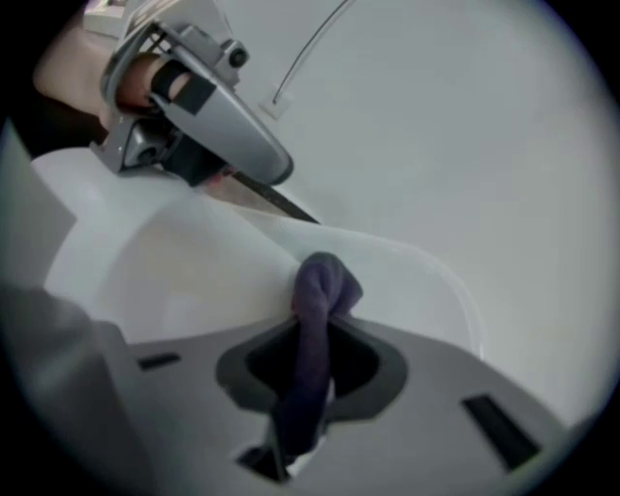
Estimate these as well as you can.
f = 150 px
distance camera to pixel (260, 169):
0.068 metres
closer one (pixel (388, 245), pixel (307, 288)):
pixel (307, 288)
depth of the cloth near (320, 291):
0.107 metres
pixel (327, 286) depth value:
0.112 metres
